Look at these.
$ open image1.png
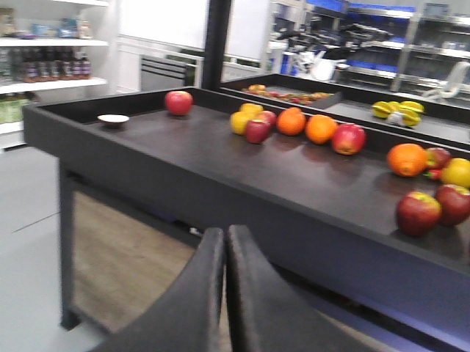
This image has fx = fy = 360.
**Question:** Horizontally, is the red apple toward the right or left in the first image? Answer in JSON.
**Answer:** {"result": "right"}

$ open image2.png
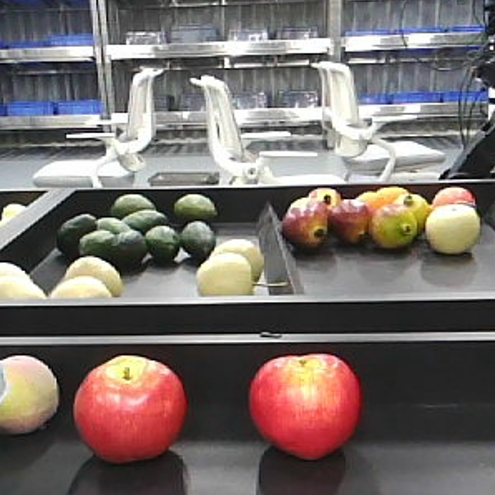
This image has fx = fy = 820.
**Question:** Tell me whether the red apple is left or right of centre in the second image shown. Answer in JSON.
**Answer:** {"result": "left"}

